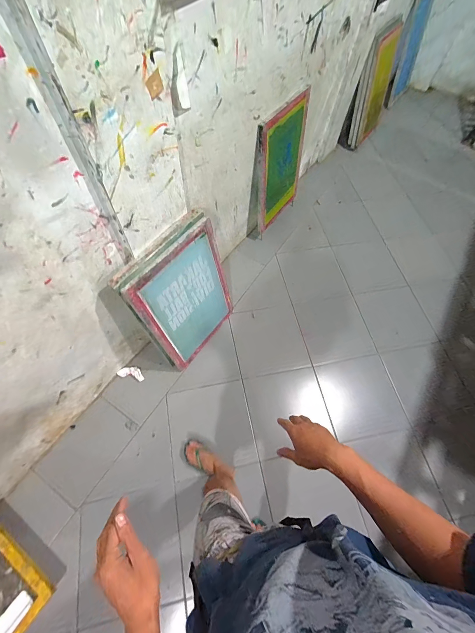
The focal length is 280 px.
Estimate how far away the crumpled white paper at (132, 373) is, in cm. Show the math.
Endpoints: (116, 372), (144, 379)
True size ≈ 15.4 cm
Size in pixels = √((144 − 116)² + (379 − 372)²) = 29 px
Distance = focal length × true size / size in pixels = 280 × 15.4 / 29 = 148.7 cm
